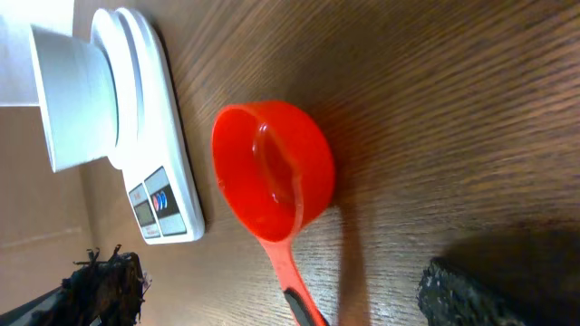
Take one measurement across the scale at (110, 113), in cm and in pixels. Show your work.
Actual span: about 9.6 cm
Edges: (48, 147), (178, 117)
Span in pixels = sqrt((178 - 48)^2 + (147 - 117)^2) = 133 px
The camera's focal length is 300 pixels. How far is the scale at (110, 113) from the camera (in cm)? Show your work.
Distance from the camera = focal length * actual span / span in pixels = 300 * 9.6 / 133 = 21.7 cm
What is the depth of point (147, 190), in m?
0.276
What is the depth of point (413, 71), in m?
0.094
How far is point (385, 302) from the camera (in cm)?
11.4
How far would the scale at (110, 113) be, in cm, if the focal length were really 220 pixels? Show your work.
Distance from the camera = focal length * actual span / span in pixels = 220 * 9.6 / 133 = 15.9 cm
